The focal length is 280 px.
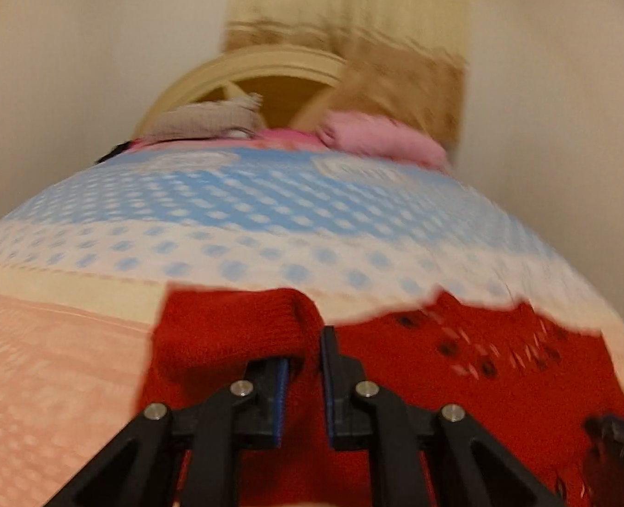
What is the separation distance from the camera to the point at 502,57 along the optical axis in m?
1.29

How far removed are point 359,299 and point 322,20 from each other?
1704 millimetres

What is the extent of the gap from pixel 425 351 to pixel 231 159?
81.4 centimetres

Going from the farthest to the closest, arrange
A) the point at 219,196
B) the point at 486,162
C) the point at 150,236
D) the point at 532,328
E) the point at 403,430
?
the point at 486,162 > the point at 219,196 > the point at 150,236 > the point at 532,328 > the point at 403,430

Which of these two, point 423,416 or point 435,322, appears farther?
point 435,322

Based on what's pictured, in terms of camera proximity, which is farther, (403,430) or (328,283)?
(328,283)

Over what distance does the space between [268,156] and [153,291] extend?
74.4 centimetres

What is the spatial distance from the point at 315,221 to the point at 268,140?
93.7 centimetres

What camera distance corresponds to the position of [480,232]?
558 millimetres

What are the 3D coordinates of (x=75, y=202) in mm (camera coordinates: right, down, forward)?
(-579, -133, 508)

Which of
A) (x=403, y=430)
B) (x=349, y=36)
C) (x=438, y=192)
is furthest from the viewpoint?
(x=349, y=36)

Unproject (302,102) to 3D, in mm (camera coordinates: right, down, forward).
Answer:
(-49, -867, 1465)

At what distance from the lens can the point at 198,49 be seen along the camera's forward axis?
1284 millimetres

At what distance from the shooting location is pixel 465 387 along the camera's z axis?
0.20 metres

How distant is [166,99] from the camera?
1.41 meters

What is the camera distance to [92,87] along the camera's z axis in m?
1.28

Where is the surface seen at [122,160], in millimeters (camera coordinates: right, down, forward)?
(-738, -372, 884)

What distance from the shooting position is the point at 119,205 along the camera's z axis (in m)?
0.49

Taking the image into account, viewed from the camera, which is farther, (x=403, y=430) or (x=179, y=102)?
(x=179, y=102)

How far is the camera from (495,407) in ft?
0.60

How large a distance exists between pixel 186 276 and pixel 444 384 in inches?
11.80

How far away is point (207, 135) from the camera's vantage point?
1.25m

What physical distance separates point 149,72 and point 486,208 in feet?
6.42
